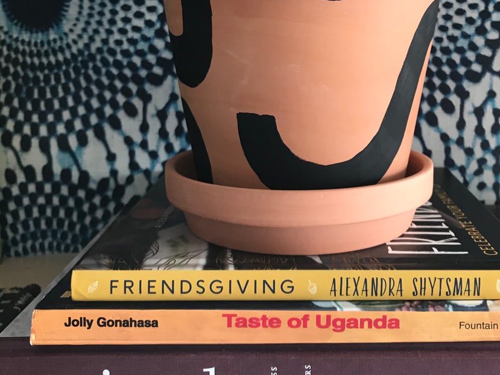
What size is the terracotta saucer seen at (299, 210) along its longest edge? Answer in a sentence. That's around 0.128 meters.
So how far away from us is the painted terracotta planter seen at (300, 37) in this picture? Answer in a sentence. It's 0.453 meters away.
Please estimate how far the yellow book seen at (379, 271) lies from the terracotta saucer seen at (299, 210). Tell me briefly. Around 0.050 meters, point to point.
